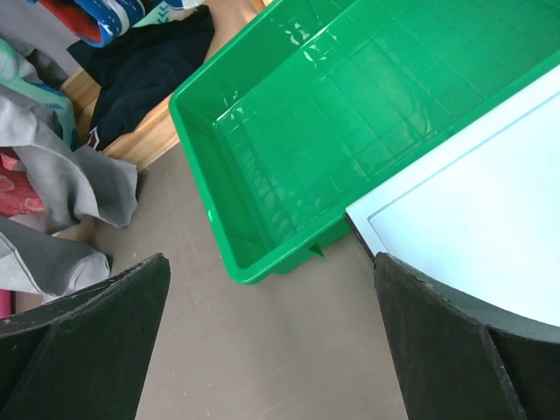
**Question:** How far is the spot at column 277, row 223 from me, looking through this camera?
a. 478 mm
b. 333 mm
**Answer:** b

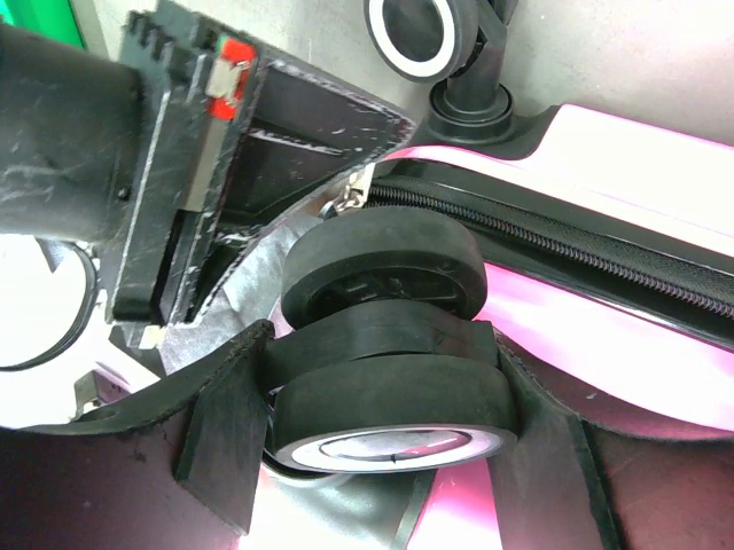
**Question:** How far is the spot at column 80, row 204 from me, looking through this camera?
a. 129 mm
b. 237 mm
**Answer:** a

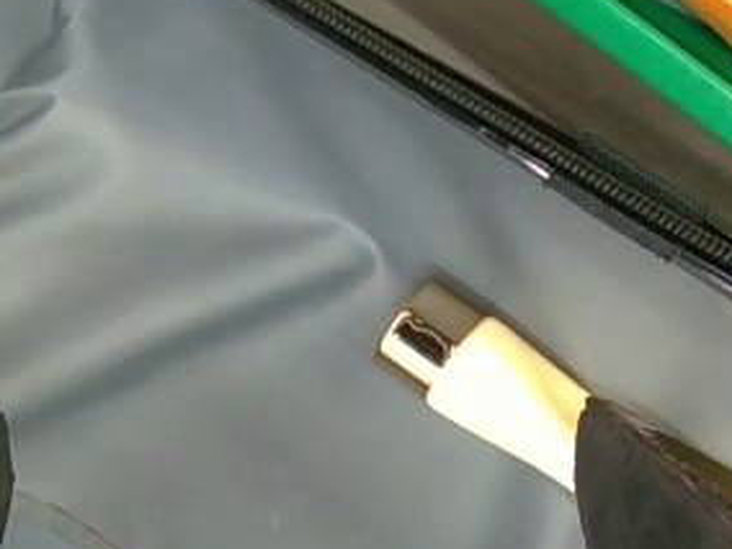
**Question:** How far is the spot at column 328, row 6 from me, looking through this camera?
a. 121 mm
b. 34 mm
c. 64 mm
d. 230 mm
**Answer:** d

